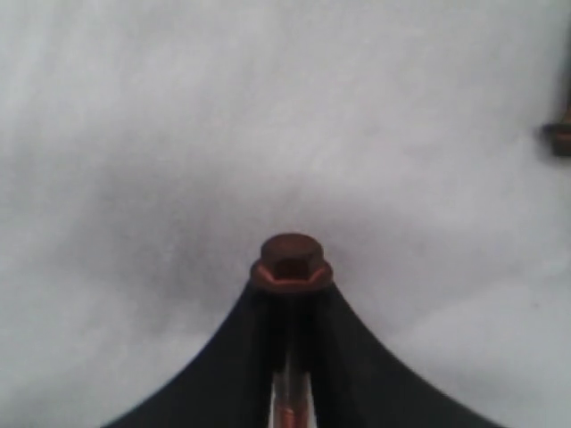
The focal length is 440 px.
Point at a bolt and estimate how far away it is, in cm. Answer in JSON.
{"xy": [292, 265], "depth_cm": 9.8}
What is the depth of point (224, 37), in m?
0.11
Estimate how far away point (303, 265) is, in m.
0.10
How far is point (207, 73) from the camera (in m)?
0.11
